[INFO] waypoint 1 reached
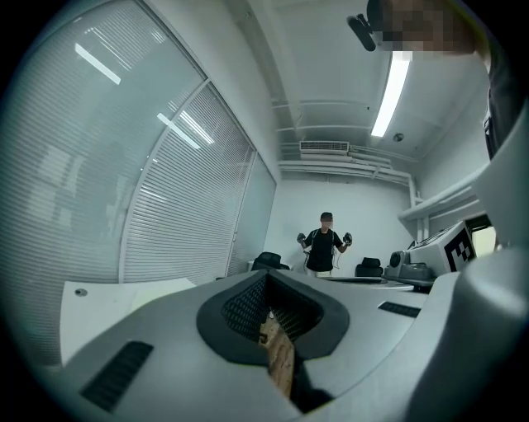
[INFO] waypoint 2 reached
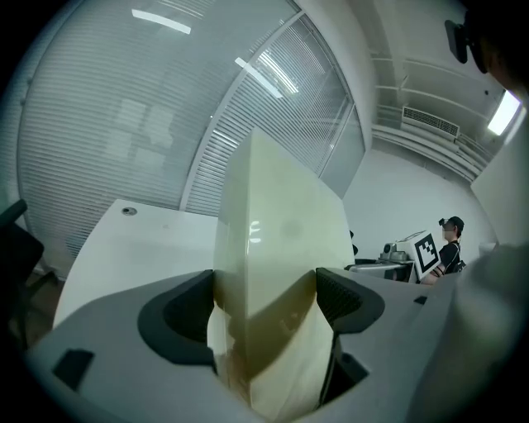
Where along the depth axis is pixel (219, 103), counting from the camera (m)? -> Depth: 0.46 m.
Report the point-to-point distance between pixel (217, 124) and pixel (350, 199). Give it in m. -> Estimated: 2.07 m.
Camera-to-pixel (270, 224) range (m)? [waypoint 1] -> Depth: 2.39 m.
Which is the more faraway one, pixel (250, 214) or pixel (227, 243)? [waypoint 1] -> It's pixel (250, 214).
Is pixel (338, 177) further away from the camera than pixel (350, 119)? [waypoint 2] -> Yes
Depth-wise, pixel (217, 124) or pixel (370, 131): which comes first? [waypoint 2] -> Pixel (217, 124) is nearer.
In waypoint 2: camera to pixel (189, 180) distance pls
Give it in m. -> Around 0.55 m.
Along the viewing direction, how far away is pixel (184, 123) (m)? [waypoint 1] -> That's 0.68 m.
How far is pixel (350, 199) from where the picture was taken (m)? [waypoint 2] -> Around 1.79 m.
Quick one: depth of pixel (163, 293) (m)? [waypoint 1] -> 0.51 m from the camera.
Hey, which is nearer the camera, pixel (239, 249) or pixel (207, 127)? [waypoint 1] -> The closer one is pixel (207, 127).
